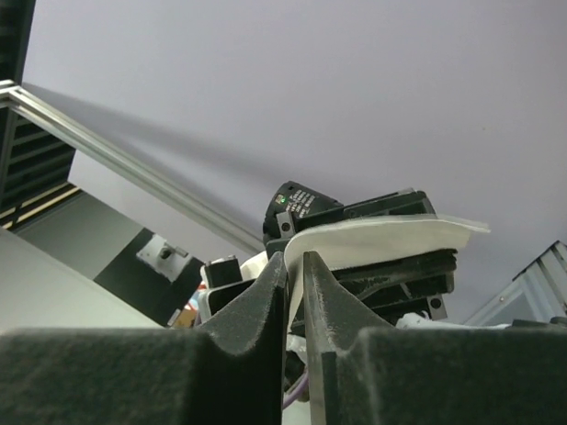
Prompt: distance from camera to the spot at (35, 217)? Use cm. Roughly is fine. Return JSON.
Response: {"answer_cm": 324}

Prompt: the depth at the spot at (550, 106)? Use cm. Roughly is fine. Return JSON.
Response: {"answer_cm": 53}

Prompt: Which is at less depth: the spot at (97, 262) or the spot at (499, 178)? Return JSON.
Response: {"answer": "spot at (499, 178)"}

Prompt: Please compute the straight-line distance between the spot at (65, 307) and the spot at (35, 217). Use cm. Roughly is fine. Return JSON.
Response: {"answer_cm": 96}

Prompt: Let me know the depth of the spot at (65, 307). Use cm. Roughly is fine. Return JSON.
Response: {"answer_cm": 271}

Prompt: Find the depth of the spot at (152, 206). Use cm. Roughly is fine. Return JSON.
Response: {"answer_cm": 97}

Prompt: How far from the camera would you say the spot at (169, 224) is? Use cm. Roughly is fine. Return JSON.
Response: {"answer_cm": 98}

